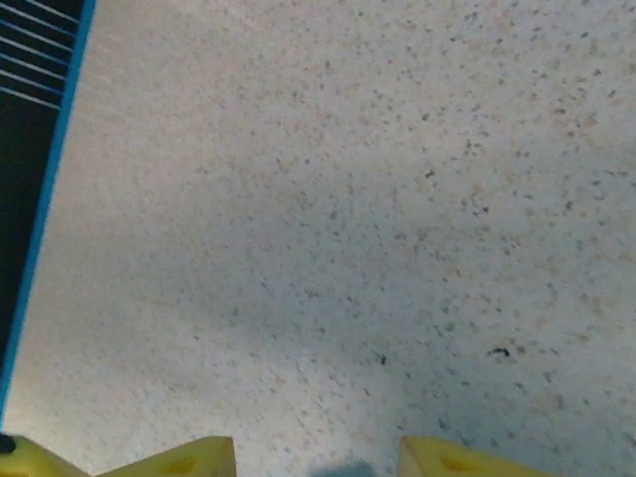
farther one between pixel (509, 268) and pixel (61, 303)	pixel (61, 303)
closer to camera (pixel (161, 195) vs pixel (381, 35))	pixel (381, 35)
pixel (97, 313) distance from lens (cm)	46
